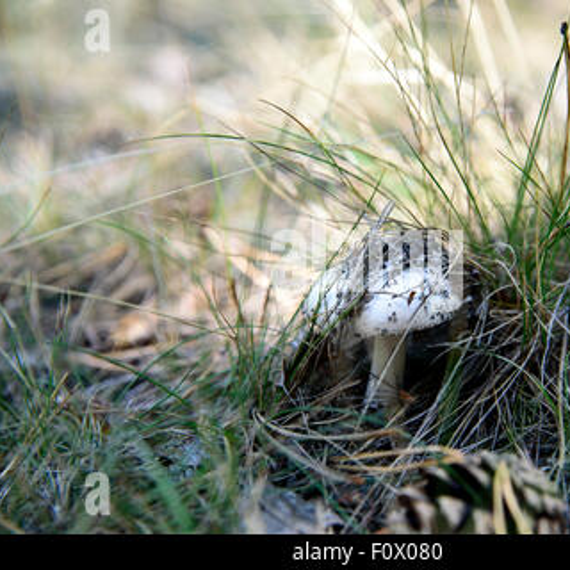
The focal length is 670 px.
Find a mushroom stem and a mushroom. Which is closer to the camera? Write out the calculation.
Mushroom stem: pixel (387, 371), depth ≈ 22.2 cm
Mushroom: pixel (390, 298), depth ≈ 20.0 cm
Depths: 20.0 < 22.2
Closer: mushroom
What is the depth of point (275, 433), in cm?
21.2
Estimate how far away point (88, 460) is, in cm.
20.5
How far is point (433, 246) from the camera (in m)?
0.212
